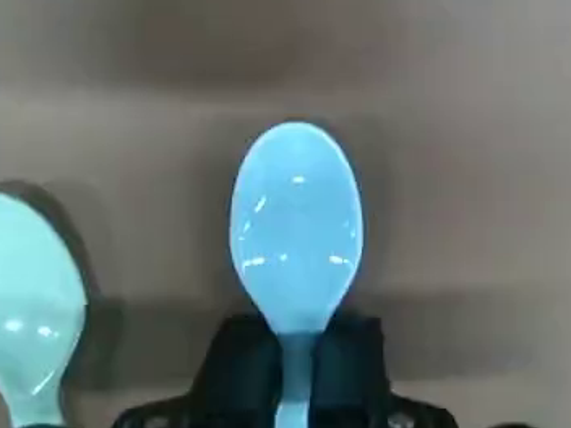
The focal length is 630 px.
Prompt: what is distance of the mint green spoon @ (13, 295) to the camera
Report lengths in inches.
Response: 6.5 inches.

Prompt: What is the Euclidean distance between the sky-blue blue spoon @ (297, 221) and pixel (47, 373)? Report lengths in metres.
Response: 0.079 metres.

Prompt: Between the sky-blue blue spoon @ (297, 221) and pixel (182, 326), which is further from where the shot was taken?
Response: Pixel (182, 326).

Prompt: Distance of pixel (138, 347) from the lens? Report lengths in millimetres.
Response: 176 millimetres.

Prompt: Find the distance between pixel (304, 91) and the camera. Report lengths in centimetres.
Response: 15.2 centimetres.

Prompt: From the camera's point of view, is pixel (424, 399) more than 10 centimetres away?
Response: Yep.

